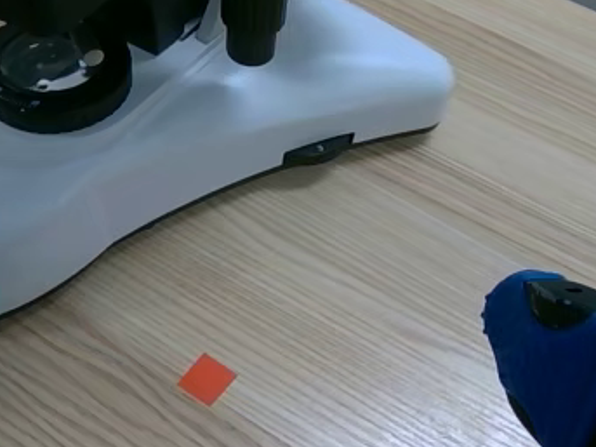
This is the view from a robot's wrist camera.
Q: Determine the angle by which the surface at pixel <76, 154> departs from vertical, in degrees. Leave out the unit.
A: 58
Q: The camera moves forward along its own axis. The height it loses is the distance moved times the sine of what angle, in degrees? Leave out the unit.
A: 53
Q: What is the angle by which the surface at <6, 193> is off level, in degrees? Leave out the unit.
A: 17
